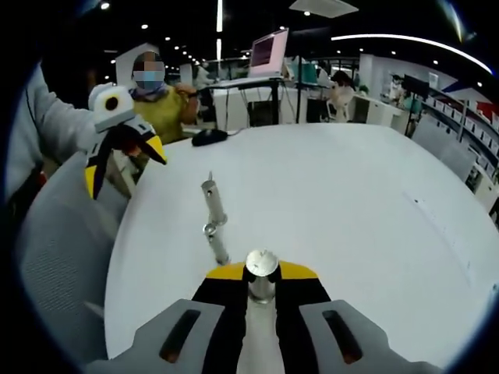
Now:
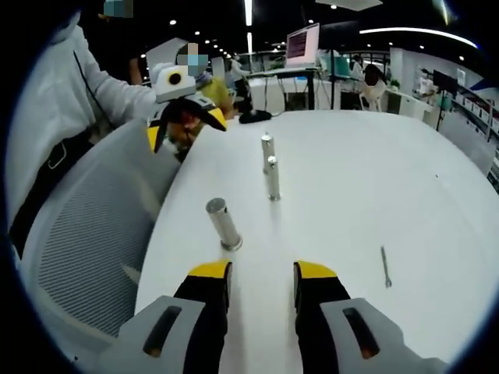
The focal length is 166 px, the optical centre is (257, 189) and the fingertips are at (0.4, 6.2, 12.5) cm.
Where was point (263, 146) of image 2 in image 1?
[205, 194]
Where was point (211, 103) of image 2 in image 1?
[150, 129]
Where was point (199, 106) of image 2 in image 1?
[138, 134]
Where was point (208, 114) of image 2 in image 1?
[146, 145]
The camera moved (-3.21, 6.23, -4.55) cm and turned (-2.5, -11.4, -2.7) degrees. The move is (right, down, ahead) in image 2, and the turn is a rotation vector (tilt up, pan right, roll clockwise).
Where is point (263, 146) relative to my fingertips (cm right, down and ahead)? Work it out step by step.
Match in image 1: (205, 194)
Lens distortion: small
Without the rotation = (205, 194) rotated by (2.5, 11.4, 2.7) degrees = (240, 185)
Disparity in y = 185 - 146 = 39 px
Pixels from centre = 185 - 189 = -4 px
Depth = (focal length * move down - pixels from centre * move ahead) / disparity = (166 * 6.23 - (-4) * (-4.55)) / 39 = (1034.18 - 18.2) / 39 = 1015.98 / 39 = 26.1 cm
Right of the camera: about 1.0 cm
Down from the camera: about -7.1 cm
Offset = (right, down, depth) - fingertips = (1.0, -7.1, 26.1) - (0.4, 6.2, 12.5) = (0.6, -13.3, 13.6) cm
Would the fingertips close on that exact spot? no
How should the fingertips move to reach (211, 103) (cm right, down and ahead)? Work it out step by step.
Match in image 1: (150, 129)
Lens distortion: too large to triangulate
Depth: about 24.8 cm
Right of the camera: about -7.8 cm
Down from the camera: about -14.8 cm
Offset = (right, down, depth) - fingertips = (-7.8, -14.8, 24.8) - (0.4, 6.2, 12.5) = (-8.2, -21.0, 12.3) cm
Would the fingertips close on that exact spot? no
